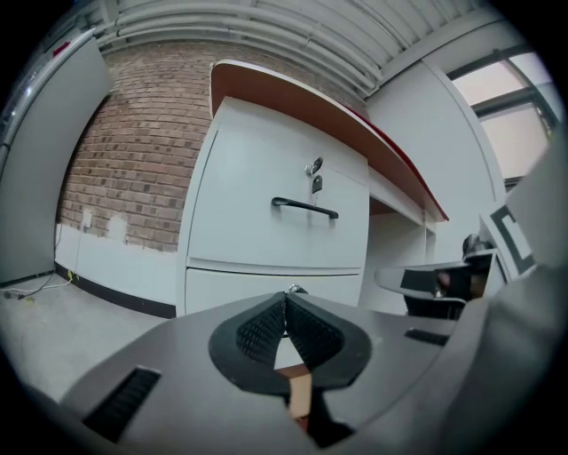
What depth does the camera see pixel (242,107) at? Its depth is about 16.9 cm.
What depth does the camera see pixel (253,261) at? Its depth is about 16.8 cm.
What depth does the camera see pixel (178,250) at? Its depth is about 13.7 cm.
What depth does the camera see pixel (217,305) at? Its depth is about 14.9 cm.
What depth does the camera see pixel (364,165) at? Its depth is about 26.6 cm.
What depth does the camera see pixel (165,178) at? Its depth is about 56.6 cm.
